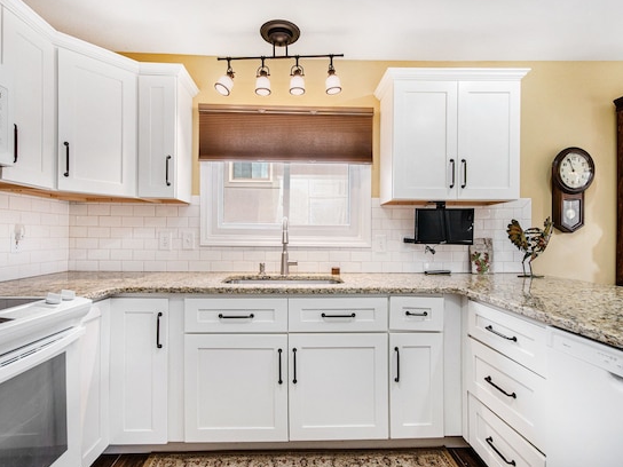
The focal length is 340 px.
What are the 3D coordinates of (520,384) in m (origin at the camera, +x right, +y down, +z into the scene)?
(0.85, 0.61, 1.38)

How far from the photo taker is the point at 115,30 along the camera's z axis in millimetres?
2069

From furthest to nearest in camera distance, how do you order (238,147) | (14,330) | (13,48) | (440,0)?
(238,147) → (440,0) → (13,48) → (14,330)

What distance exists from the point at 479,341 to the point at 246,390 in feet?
3.94

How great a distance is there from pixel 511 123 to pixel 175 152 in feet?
6.81

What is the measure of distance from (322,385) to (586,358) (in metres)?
1.14

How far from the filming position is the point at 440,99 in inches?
81.7

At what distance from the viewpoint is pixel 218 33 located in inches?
82.5

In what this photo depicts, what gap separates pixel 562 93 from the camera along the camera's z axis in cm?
244

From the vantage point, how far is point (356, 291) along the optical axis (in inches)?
69.0

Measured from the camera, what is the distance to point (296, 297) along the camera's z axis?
1.77 meters

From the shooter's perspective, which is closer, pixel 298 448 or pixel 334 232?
pixel 298 448

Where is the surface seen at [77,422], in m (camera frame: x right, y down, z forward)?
(-0.96, 0.77, 1.37)

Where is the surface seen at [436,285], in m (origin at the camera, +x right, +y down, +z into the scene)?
(0.68, 0.28, 1.84)

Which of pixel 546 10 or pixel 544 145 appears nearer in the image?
pixel 546 10

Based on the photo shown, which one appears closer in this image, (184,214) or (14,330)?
(14,330)

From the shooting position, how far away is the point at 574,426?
1107 mm

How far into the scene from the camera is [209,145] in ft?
7.66

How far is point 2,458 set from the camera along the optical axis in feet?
3.32

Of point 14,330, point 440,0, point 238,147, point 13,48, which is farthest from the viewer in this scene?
point 238,147

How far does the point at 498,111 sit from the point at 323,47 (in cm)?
119

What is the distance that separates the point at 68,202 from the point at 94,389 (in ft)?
4.54

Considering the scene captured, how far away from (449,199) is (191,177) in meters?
1.74
